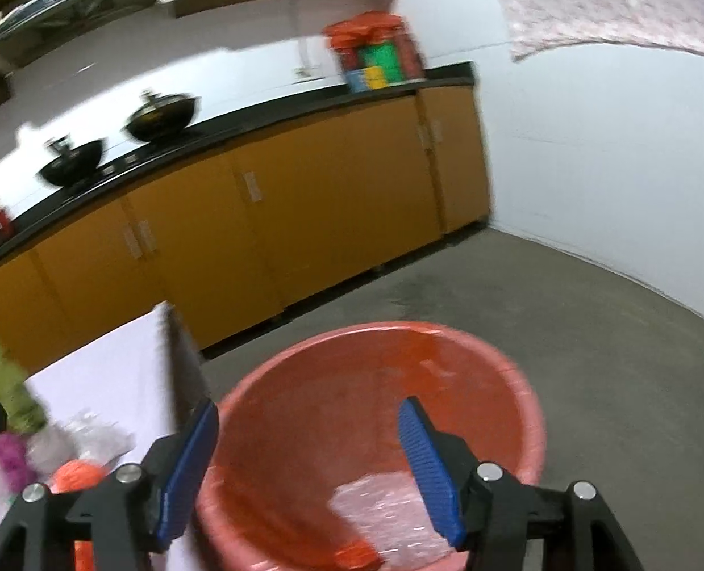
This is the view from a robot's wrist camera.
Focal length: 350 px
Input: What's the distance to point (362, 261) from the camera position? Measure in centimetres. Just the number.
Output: 137.4
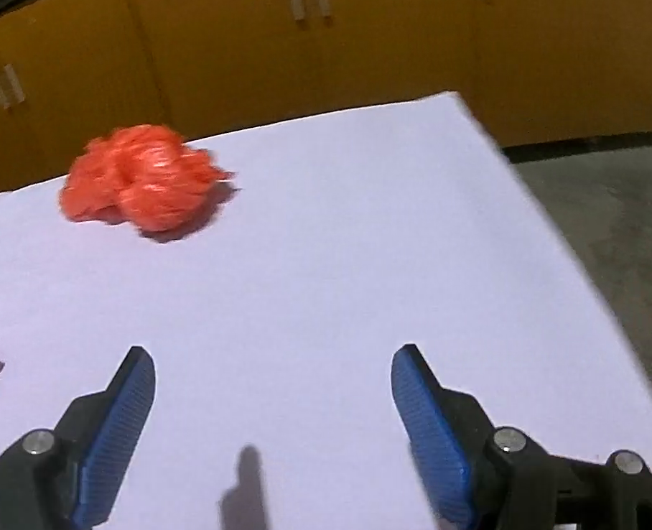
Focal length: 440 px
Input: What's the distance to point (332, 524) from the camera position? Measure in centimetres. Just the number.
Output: 14.7
